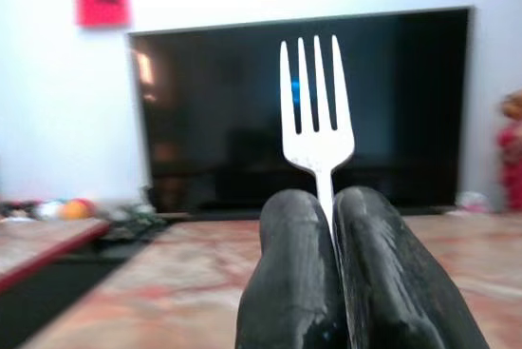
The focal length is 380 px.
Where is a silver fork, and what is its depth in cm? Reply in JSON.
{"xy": [319, 151], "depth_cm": 11.9}
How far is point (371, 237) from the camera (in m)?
0.07
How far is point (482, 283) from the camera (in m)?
0.54
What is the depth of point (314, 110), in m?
0.13
